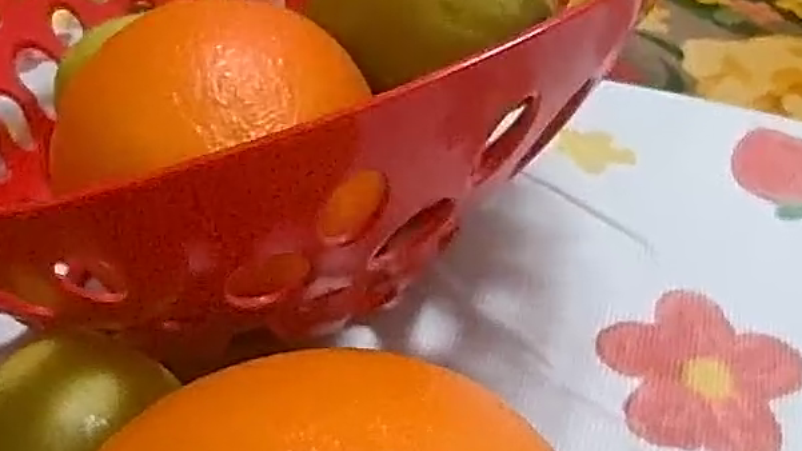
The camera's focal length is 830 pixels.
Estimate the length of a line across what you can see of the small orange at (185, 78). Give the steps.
Physical span ~ 6.0 cm
Endpoints: (57, 122), (325, 32)
Span in pixels = sqrt((325 - 57)**2 + (122 - 32)**2) = 283 px
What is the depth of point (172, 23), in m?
0.164
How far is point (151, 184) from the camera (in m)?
0.101
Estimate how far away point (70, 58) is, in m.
0.239
